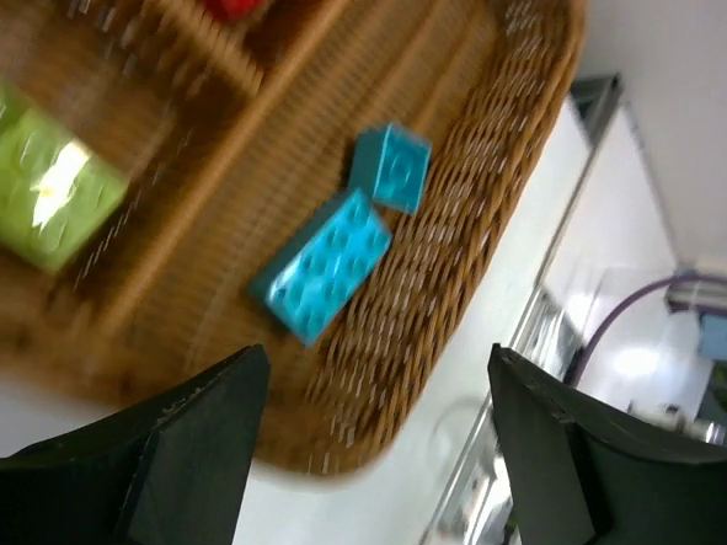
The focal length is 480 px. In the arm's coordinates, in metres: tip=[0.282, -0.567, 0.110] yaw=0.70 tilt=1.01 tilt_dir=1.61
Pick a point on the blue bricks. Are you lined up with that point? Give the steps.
Blue bricks: at (322, 265)
Going straight down, the gripper lands at: (245, 321)
Error right in the image ≈ 0.025 m
Error up in the image ≈ 0.023 m
Image right, in the arm's axes = (cos(yaw), sin(yaw)) = (cos(0.70), sin(0.70)) = (0.765, 0.644)
Image up, in the arm's axes = (-sin(yaw), cos(yaw)) = (-0.644, 0.765)
Move = error right × image right + error up × image up = 0.025 × (0.765, 0.644) + 0.023 × (-0.644, 0.765) = (0.004, 0.034) m
Goal = tip + move = (0.282, -0.567) + (0.004, 0.034) = (0.286, -0.533) m
Length of the move = √(0.004² + 0.034²) = 0.034 m
Lined up (within 0.02 m)? 0.034 ≥ 0.02, so no
